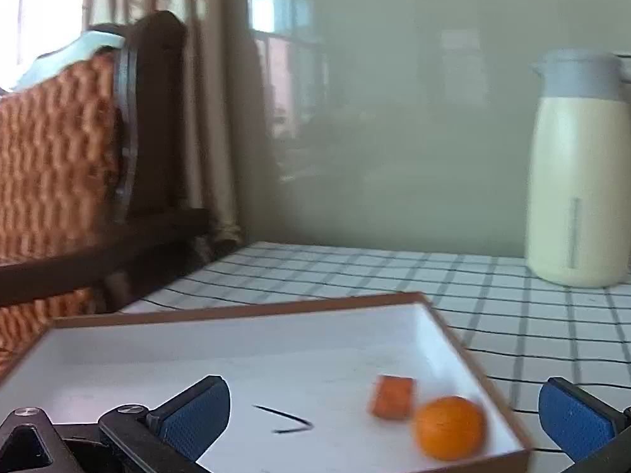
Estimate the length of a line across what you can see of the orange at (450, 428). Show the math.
Actual span ≈ 3.9 cm
Edges: (414, 428), (484, 428)
Apparent span = 484 - 414 = 70 px
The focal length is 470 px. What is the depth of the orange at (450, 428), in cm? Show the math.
Distance = focal length · actual span / apparent span = 470 · 3.9 / 70 = 26.2 cm
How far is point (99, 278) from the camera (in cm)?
50.9
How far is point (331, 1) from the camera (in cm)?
64.3
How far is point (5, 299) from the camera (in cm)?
37.5
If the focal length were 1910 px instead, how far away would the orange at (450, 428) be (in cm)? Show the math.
Distance = focal length · actual span / apparent span = 1910 · 3.9 / 70 = 106.4 cm
